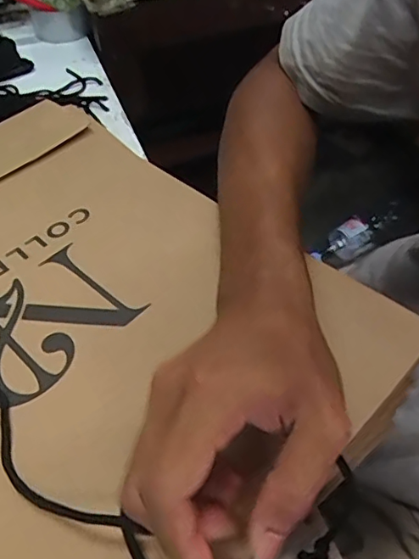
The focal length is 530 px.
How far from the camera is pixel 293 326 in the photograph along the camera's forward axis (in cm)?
25.6

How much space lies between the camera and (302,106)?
396 millimetres

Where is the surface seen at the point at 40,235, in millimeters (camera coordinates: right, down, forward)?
(-135, -36, 426)

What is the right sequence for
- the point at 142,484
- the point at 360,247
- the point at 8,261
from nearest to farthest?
the point at 142,484, the point at 8,261, the point at 360,247

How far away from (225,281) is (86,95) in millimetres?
479

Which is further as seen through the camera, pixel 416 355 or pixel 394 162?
pixel 394 162

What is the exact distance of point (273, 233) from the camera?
29.6 cm

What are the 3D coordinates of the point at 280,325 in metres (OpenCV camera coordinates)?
(0.033, 0.021, 0.254)

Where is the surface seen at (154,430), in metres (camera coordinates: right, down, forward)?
(-0.022, 0.062, 0.223)

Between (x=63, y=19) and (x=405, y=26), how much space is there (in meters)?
0.595

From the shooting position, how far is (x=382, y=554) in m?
0.413

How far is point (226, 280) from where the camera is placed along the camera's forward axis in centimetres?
31.1

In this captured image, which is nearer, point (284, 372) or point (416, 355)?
point (284, 372)

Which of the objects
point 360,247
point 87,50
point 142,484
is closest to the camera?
point 142,484

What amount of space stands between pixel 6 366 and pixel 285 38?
306mm

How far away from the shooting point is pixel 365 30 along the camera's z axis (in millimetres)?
333

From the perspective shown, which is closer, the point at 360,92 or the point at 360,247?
the point at 360,92

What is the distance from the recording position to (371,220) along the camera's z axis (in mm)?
1397

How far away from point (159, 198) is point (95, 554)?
263 millimetres

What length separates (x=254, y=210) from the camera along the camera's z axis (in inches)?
12.47

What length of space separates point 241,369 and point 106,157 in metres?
0.314

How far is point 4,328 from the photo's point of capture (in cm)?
36.9

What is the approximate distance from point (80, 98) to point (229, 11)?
0.282m
